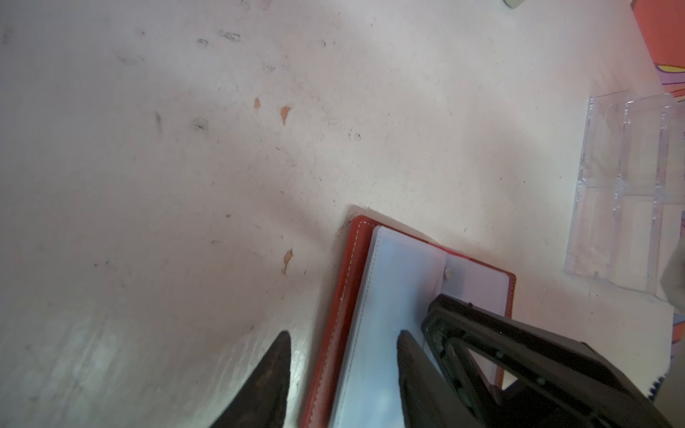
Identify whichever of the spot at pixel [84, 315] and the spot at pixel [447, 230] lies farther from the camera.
spot at pixel [447, 230]

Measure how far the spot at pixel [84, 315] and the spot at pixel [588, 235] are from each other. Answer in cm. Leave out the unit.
38.9

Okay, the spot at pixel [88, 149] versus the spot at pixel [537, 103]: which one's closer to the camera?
spot at pixel [88, 149]

